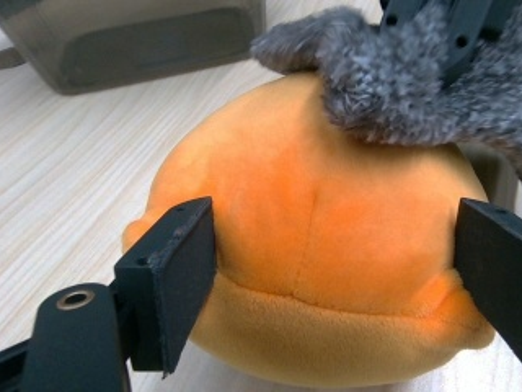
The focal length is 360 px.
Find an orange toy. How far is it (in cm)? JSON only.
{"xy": [317, 245], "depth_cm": 8.4}
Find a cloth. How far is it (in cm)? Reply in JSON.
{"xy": [462, 90], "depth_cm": 10.2}
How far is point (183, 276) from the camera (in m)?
0.072
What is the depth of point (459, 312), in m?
0.084
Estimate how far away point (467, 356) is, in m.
0.157
